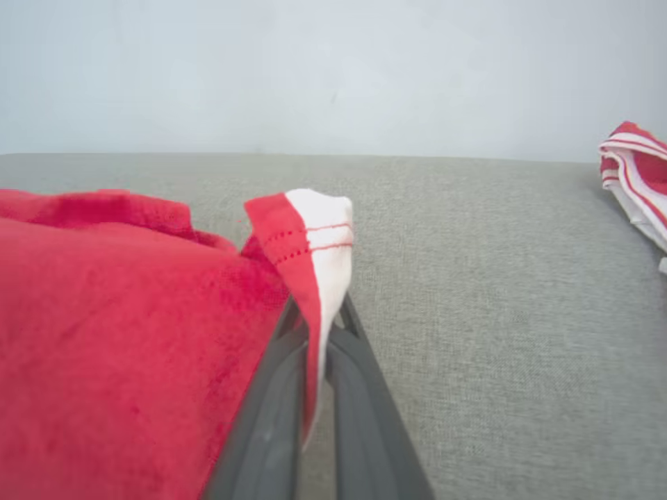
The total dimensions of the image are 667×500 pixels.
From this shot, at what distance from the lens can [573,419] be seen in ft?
0.42

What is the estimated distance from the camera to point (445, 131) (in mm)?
439

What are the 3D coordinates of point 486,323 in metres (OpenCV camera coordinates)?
(0.076, 0.036, 0.165)

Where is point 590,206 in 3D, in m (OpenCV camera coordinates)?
(0.182, -0.031, 0.238)

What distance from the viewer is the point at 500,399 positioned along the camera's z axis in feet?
0.45

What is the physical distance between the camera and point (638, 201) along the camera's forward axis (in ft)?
0.70

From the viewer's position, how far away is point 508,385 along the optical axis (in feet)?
0.46

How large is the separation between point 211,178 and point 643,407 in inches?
12.45

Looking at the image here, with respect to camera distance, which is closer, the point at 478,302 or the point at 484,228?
the point at 478,302

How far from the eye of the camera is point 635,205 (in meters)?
0.22

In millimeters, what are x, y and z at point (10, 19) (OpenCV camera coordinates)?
(-439, -315, 447)

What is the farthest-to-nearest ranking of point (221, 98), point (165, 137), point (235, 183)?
point (165, 137), point (221, 98), point (235, 183)

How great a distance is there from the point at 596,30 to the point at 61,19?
63.4 cm

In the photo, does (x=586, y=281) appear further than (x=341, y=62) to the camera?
No

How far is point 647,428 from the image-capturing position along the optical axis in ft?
0.41

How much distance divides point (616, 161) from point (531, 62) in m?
0.20

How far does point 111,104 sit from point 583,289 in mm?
608

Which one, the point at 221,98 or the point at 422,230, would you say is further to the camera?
the point at 221,98

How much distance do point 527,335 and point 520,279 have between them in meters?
0.04

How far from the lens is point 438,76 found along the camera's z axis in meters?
0.40

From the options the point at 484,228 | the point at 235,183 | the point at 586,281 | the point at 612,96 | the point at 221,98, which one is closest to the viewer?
the point at 586,281

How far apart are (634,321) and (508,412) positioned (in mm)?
88

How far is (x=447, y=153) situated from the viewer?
455 mm
